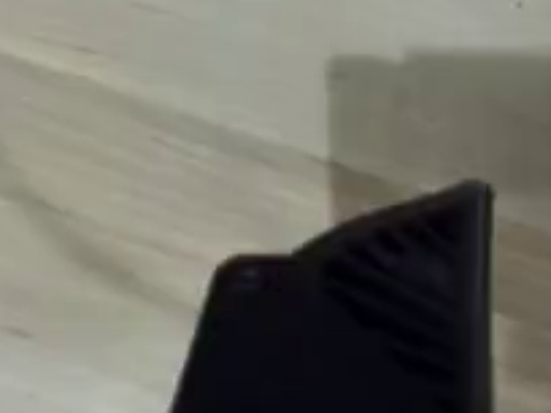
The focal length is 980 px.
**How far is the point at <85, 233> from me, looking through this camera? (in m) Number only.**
0.276

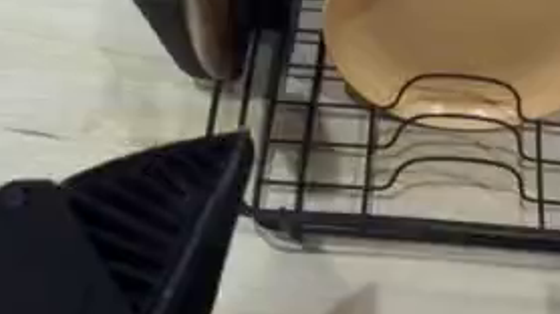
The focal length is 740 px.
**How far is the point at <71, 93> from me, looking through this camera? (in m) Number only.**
0.512

